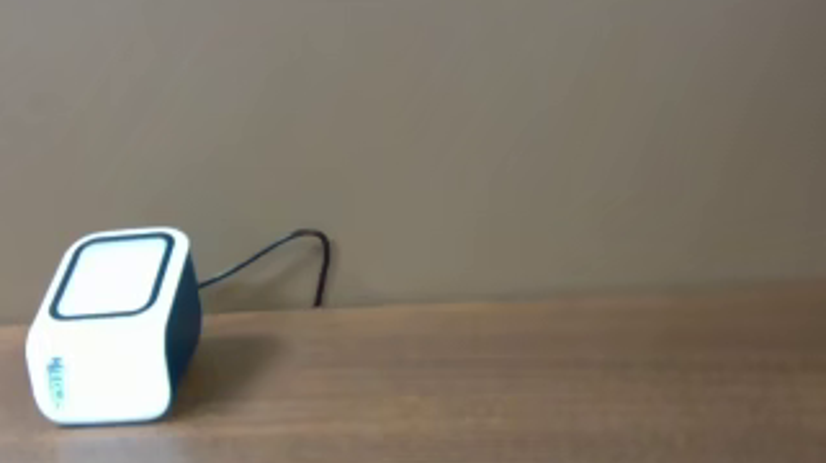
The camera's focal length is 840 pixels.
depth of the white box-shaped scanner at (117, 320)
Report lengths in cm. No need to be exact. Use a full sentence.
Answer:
The white box-shaped scanner at (117, 320) sits 50 cm from the camera.
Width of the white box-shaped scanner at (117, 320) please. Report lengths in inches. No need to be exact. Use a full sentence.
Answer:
Width-wise, the white box-shaped scanner at (117, 320) comes in at 4 in.
